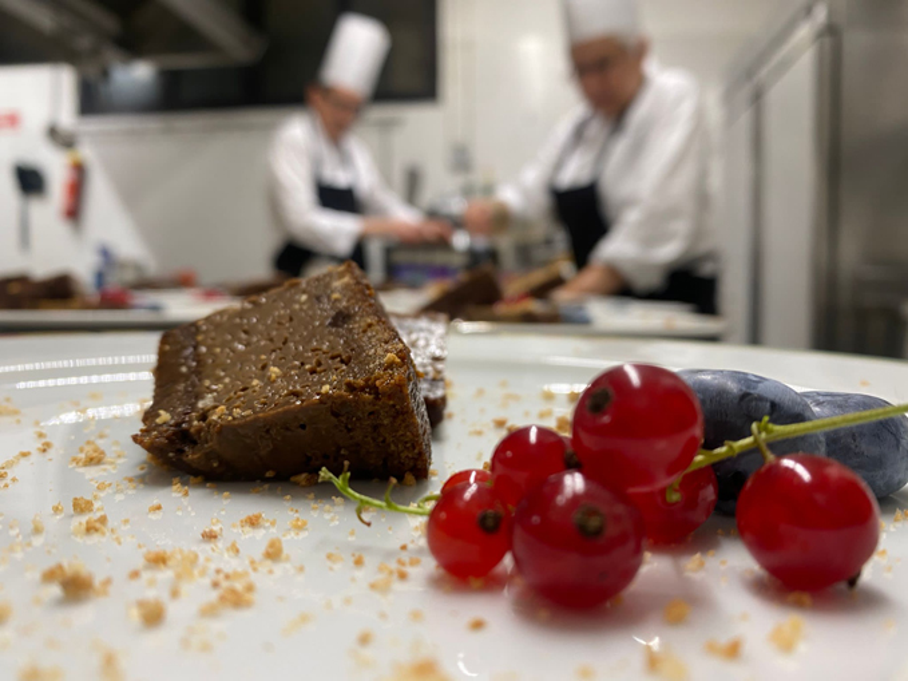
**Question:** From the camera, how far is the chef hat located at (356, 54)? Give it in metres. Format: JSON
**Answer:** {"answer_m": 3.58}

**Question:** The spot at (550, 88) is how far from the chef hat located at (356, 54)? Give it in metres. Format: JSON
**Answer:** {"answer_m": 1.53}

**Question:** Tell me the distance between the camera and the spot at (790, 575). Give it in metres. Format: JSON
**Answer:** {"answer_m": 0.78}

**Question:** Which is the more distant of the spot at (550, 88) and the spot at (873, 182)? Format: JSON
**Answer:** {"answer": "spot at (550, 88)"}

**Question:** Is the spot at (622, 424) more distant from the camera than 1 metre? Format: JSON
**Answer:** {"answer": false}

